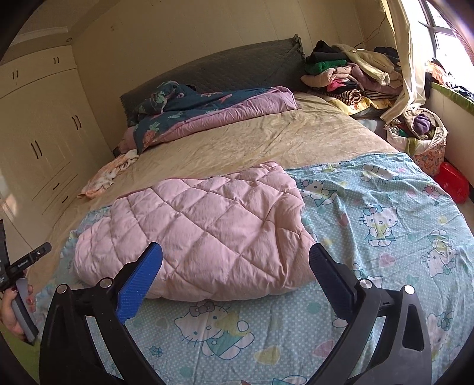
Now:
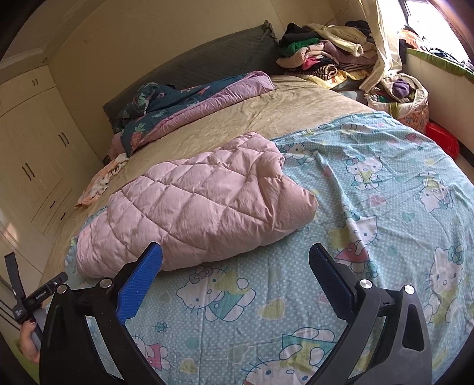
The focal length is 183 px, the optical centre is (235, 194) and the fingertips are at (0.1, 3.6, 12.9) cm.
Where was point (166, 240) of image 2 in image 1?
[172, 277]
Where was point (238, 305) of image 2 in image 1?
[236, 346]
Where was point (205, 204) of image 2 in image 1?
[217, 249]
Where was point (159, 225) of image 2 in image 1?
[166, 259]
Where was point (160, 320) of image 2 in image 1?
[155, 344]
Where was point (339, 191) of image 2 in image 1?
[352, 245]
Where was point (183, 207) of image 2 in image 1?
[193, 245]
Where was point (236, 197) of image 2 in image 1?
[251, 247]
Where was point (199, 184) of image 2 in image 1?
[212, 222]
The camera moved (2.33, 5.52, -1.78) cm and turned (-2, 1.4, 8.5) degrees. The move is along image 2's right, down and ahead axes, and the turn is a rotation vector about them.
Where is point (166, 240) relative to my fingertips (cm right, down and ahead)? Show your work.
Match in image 1: (172, 277)
Lens distortion: too large to triangulate
Estimated depth ~ 24.9 cm
Right of the camera ~ -10.2 cm
Down from the camera ~ 6.8 cm
Offset = (right, down, depth) - fingertips = (-10.2, 6.8, 24.9) - (0.1, 3.6, 12.9) = (-10.3, 3.2, 12.0) cm
Between the fingers? no
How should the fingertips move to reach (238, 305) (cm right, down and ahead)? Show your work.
Match in image 1: (236, 346)
Lens distortion: too large to triangulate
Estimated depth ~ 21.9 cm
Right of the camera ~ 0.4 cm
Down from the camera ~ 15.4 cm
Offset = (right, down, depth) - fingertips = (0.4, 15.4, 21.9) - (0.1, 3.6, 12.9) = (0.3, 11.8, 9.0) cm
Between the fingers? no
